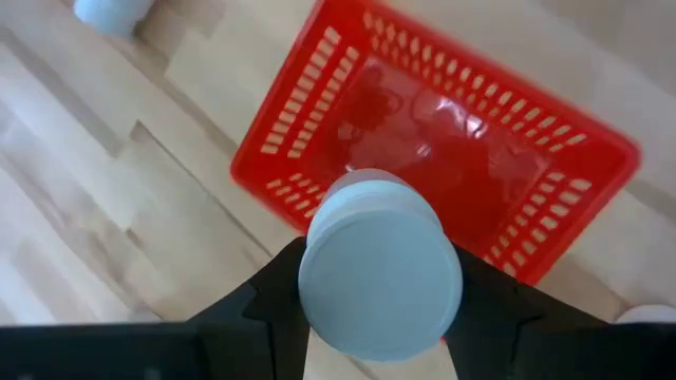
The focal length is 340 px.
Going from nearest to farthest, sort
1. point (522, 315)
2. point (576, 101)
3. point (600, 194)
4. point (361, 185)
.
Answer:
point (522, 315)
point (361, 185)
point (600, 194)
point (576, 101)

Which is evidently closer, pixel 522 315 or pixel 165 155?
pixel 522 315

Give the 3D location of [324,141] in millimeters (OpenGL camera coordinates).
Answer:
(-11, 34, -224)

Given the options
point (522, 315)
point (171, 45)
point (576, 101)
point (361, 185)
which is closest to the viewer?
point (522, 315)

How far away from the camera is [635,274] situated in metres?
0.182

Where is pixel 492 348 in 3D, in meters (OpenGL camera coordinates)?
(0.030, -0.031, -0.068)

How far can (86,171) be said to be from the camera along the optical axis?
298 millimetres

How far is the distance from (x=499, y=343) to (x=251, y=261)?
0.704 feet

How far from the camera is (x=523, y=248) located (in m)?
0.167

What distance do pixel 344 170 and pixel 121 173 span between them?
0.197m

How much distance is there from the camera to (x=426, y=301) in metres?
0.075

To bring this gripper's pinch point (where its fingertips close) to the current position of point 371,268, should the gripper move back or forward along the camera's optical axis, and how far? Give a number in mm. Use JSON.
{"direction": "back", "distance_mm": 35}

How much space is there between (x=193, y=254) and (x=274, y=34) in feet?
0.582

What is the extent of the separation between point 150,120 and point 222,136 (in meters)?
0.069

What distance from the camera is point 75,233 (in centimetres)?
31.1

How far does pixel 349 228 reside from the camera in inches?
2.89

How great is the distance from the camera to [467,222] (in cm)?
20.2

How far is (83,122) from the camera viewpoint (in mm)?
293

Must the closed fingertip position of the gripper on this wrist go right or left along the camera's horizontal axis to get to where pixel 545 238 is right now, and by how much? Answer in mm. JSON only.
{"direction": "right", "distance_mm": 83}

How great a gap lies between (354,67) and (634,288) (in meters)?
0.200

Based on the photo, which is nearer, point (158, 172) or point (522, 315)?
point (522, 315)

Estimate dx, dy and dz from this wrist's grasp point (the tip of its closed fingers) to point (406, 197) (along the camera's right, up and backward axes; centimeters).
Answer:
(0.6, 1.8, 2.7)

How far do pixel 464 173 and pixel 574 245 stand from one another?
0.072 meters

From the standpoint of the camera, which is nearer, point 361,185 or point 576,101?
point 361,185

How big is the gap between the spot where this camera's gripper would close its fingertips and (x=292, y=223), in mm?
84

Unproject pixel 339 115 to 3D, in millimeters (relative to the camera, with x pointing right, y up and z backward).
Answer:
(-1, 50, -220)

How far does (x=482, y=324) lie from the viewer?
72 millimetres
